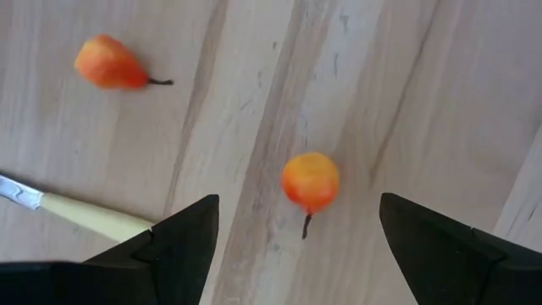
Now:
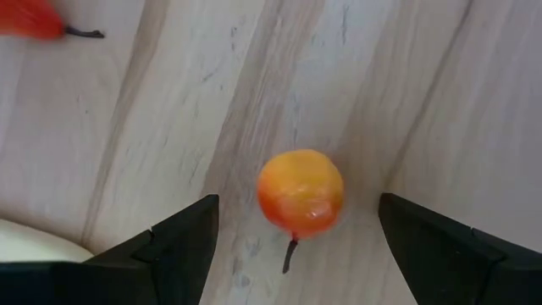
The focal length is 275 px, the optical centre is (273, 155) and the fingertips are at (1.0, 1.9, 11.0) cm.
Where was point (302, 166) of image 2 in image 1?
[312, 163]
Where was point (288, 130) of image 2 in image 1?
[301, 138]
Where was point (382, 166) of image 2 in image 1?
[368, 161]
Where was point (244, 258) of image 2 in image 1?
[275, 231]
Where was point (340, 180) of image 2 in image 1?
[337, 172]
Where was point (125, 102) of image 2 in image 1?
[188, 126]
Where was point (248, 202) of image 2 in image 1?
[276, 190]
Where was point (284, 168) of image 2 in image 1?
[299, 165]
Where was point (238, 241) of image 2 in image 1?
[270, 218]
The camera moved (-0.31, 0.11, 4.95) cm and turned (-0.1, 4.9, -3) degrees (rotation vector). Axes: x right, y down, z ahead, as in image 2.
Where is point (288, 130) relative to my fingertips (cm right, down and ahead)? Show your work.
In image 1: (301, 138)
Lens distortion: small
Without the rotation = (301, 138) rotated by (0.1, -4.9, 3) degrees = (278, 138)
Shift in x = 278 - 288 = -10 px
Pixels from centre = 278 - 273 = 5 px
Depth = (focal length * move right - pixels from centre * move ahead) / shift = (275 * (-0.31) - 5 * 4.95) / (-10) = (-85.25 - 24.75) / (-10) = -110 / (-10) = 11.0 cm
Right of the camera = (x - centre x) * depth / focal length = (288 - 273) * 11.0 / 275 = 0.6 cm
Down from the camera = (y - centre y) * depth / focal length = (130 - 155) * 11.0 / 275 = -1.0 cm
Offset = (right, down, depth) - fingertips = (0.6, -1.0, 11.0) - (1.0, 1.9, 11.0) = (-0.4, -2.9, 0.0) cm
If I closed now, would that point be between the fingertips? no
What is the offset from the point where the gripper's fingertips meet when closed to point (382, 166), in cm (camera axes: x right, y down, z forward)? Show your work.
In image 1: (368, 161)
Lens distortion: small
Without the rotation = (368, 161) rotated by (0.1, -4.9, 3) degrees = (342, 165)
Shift in x = 342 - 382 = -40 px
Pixels from centre = 342 - 273 = 69 px
Depth = (focal length * move right - pixels from centre * move ahead) / shift = (275 * (-0.31) - 69 * 4.95) / (-40) = (-85.25 - 341.55) / (-40) = -426.8 / (-40) = 10.7 cm
Right of the camera = (x - centre x) * depth / focal length = (382 - 273) * 10.7 / 275 = 4.2 cm
Down from the camera = (y - centre y) * depth / focal length = (166 - 155) * 10.7 / 275 = 0.4 cm
Offset = (right, down, depth) - fingertips = (4.2, 0.4, 10.7) - (1.0, 1.9, 11.0) = (3.2, -1.5, -0.3) cm
If I closed now, would that point be between the fingertips? maybe
